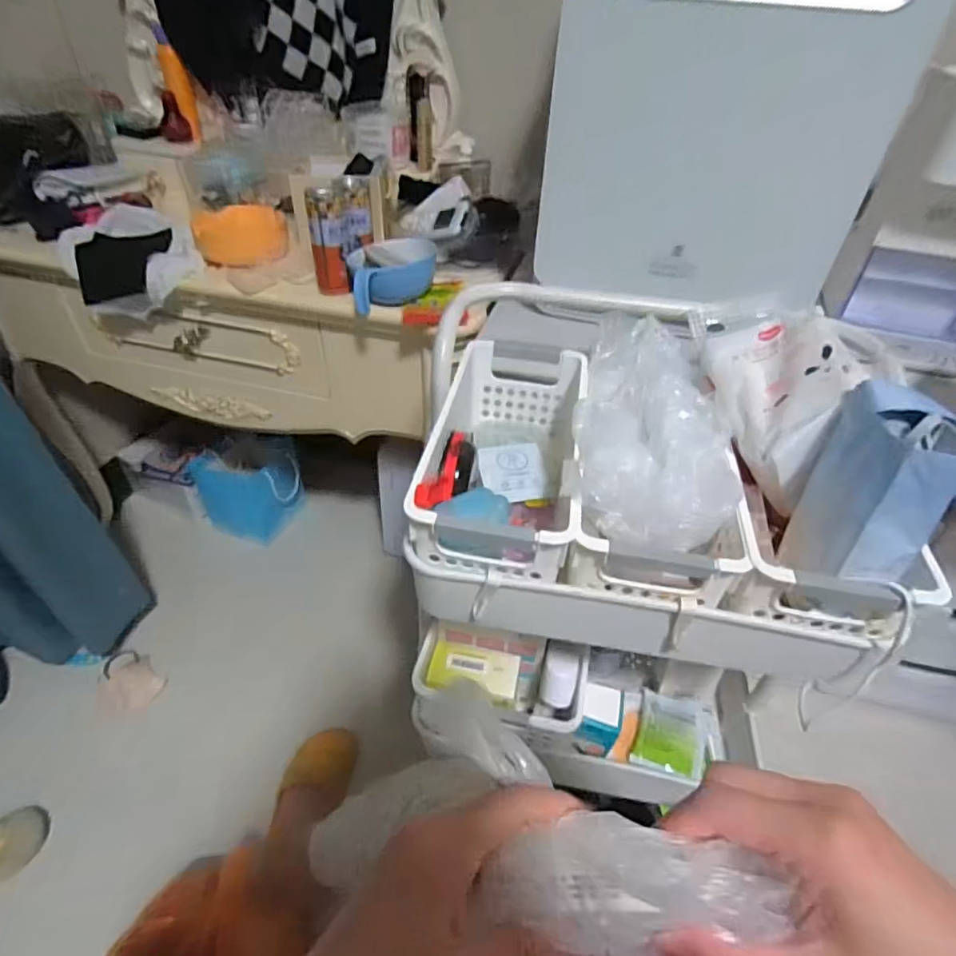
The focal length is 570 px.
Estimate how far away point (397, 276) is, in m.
0.754
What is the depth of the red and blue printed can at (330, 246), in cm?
78.9
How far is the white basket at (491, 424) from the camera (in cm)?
54.5
